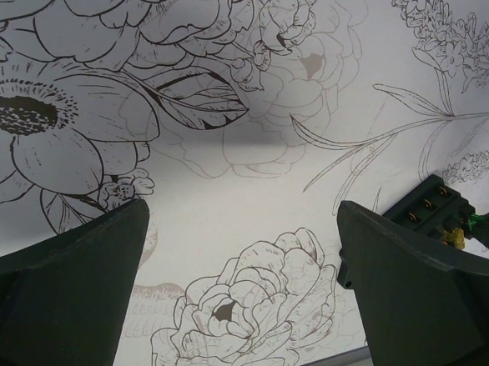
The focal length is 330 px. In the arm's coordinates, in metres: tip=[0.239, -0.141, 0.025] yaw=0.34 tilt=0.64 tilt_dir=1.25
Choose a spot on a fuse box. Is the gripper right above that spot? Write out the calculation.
Fuse box: at (425, 206)
Where the gripper would land: (215, 187)
Offset right in the image ≈ 0.151 m
Offset up in the image ≈ -0.040 m
Image right, in the arm's axes = (cos(yaw), sin(yaw)) = (cos(0.34), sin(0.34)) = (0.943, 0.333)
Image up, in the arm's axes = (-sin(yaw), cos(yaw)) = (-0.333, 0.943)
Move = offset right × image right + offset up × image up = 0.151 × (0.943, 0.333) + (-0.040) × (-0.333, 0.943) = (0.156, 0.013) m
Target = tip + move = (0.239, -0.141) + (0.156, 0.013) = (0.395, -0.128) m
Length of the move = √(0.156² + 0.013²) = 0.157 m
Lined up (within 0.02 m)? 0.157 ≥ 0.02, so no
